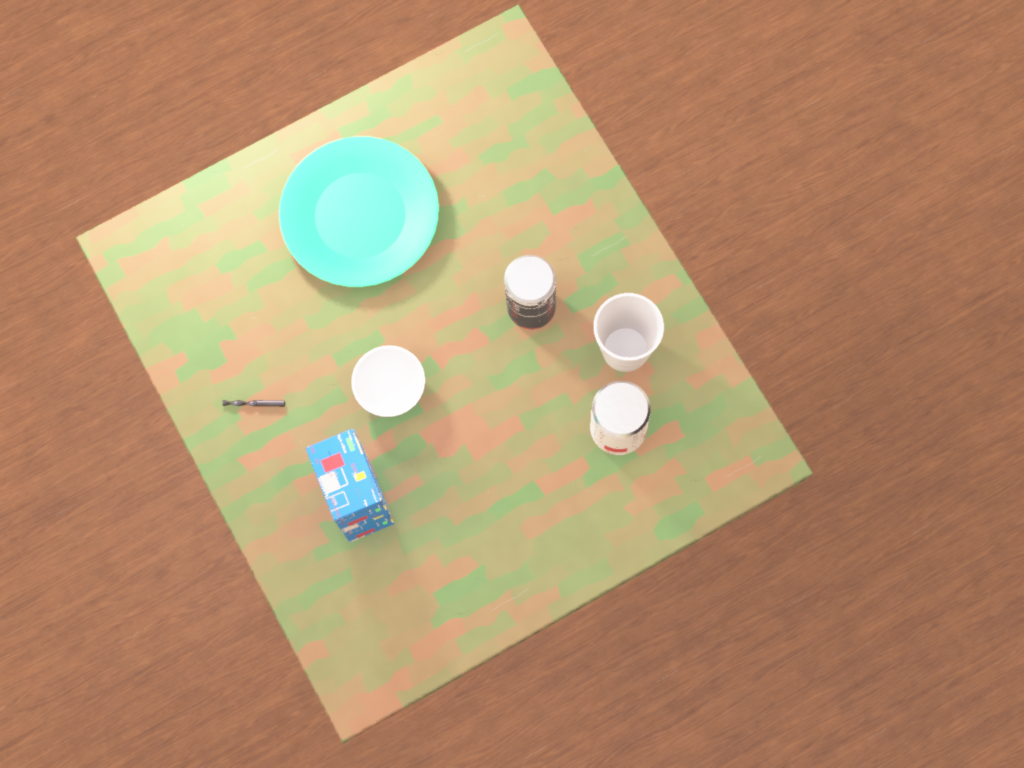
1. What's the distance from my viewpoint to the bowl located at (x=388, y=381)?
2.27 m
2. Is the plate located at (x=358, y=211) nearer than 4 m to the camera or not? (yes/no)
yes
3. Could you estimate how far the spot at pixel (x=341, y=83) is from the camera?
3.38 m
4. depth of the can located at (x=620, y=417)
2.14 m
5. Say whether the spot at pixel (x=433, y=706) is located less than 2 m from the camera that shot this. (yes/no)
no
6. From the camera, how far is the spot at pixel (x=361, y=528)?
2.17 m
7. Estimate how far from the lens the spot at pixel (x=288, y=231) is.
2.32 m
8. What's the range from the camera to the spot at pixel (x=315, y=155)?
2.34 m
